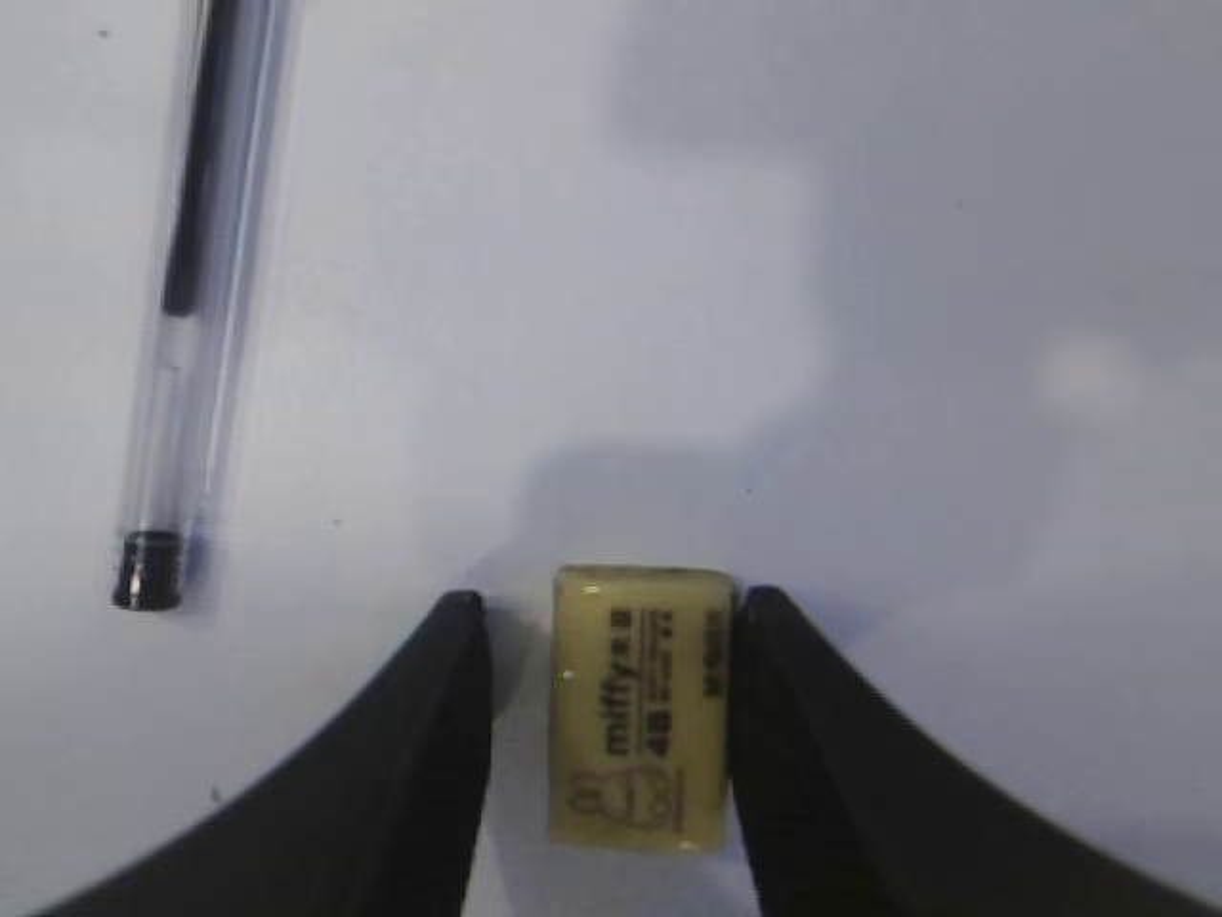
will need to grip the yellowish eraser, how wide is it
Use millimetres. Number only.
21
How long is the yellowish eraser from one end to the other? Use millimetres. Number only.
34
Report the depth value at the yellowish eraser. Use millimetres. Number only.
113
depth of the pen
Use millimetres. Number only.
125
